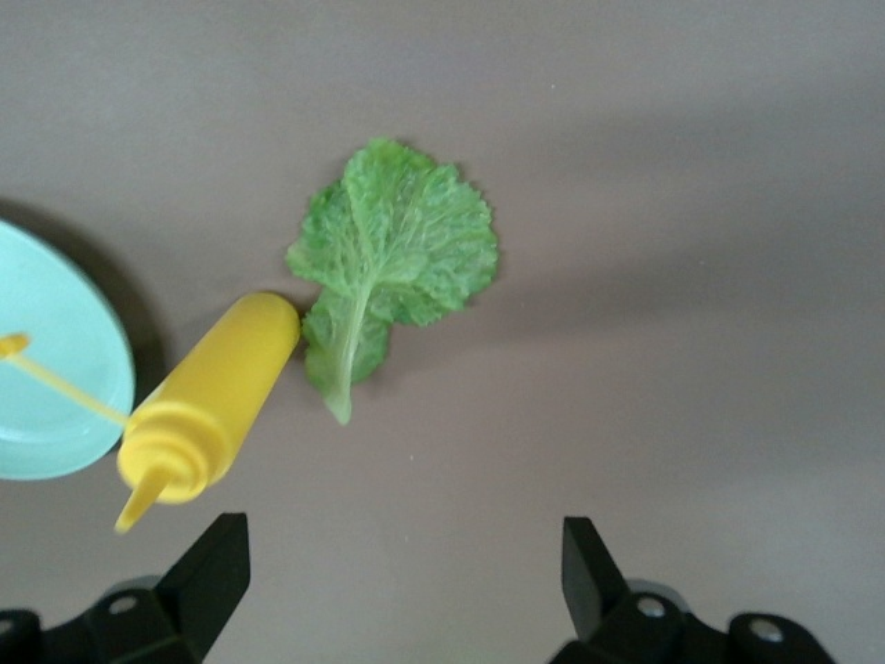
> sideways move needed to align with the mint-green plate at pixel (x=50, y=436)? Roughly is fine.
0.28 metres to the left.
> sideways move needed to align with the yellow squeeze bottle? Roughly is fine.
0.10 metres to the left.
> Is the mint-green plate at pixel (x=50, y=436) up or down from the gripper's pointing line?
Down.
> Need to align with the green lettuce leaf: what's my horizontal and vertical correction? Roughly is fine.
0.02 metres to the left / 0.10 metres up.
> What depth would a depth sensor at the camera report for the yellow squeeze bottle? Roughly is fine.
0.22 metres.
